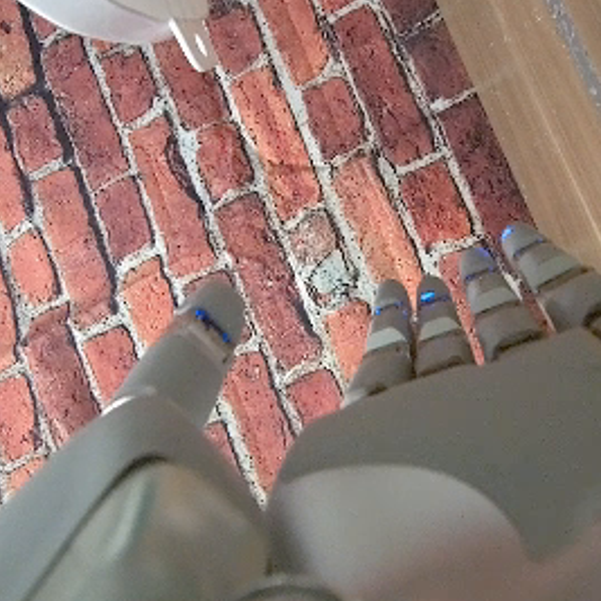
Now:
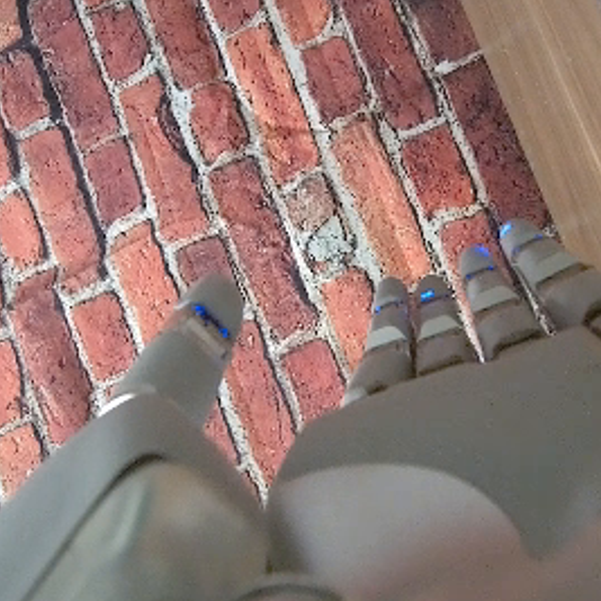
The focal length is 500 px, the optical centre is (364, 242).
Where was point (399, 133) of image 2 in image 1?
[397, 169]
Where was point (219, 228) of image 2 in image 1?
[225, 263]
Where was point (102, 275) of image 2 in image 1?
[113, 310]
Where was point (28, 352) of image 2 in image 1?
[41, 386]
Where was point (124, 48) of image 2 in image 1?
[133, 91]
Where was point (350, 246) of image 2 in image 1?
[351, 278]
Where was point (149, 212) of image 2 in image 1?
[158, 248]
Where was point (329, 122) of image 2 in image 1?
[330, 159]
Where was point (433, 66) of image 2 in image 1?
[428, 104]
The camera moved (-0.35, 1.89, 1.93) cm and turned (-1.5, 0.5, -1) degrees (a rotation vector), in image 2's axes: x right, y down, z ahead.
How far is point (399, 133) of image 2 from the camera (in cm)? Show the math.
In image 1: (397, 169)
Lens distortion: small, but non-square pixels can throw off triangulation
Depth by eye: about 54.1 cm
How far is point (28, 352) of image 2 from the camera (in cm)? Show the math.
In image 1: (41, 386)
Lens distortion: small, but non-square pixels can throw off triangulation
Depth by eye: about 57.1 cm
